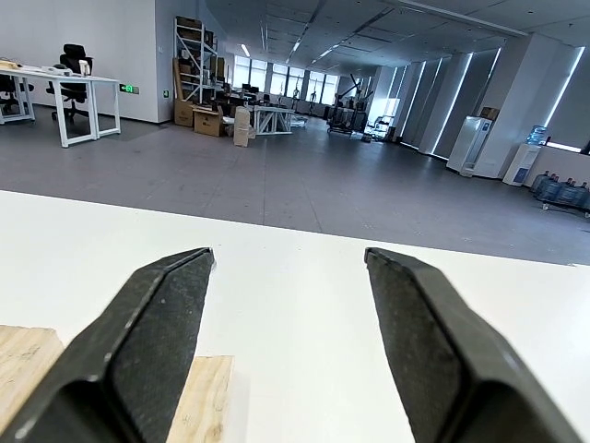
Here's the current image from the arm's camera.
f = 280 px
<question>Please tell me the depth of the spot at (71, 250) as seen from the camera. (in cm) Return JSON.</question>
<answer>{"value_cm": 32}</answer>
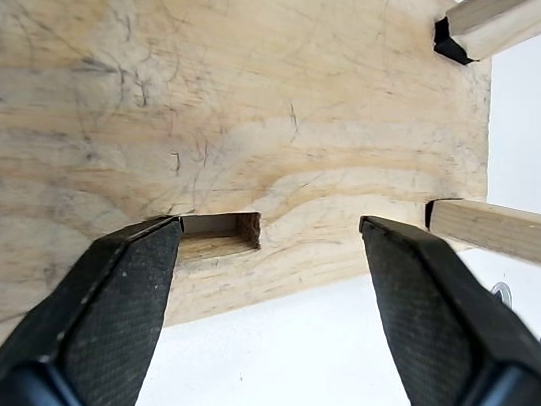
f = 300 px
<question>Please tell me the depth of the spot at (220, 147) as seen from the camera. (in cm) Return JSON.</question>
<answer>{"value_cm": 10}</answer>
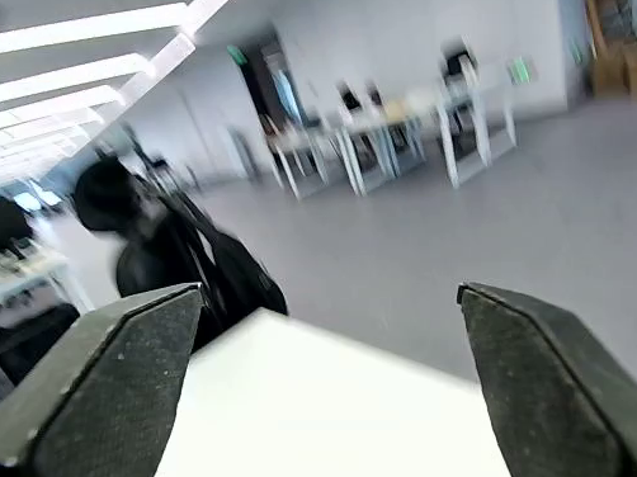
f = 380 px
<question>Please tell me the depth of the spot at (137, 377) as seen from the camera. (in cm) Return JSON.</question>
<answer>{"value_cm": 7}</answer>
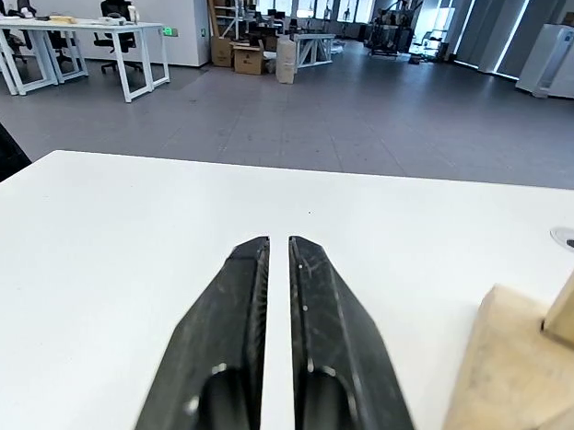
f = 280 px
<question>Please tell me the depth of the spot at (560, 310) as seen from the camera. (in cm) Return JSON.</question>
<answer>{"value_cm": 18}</answer>
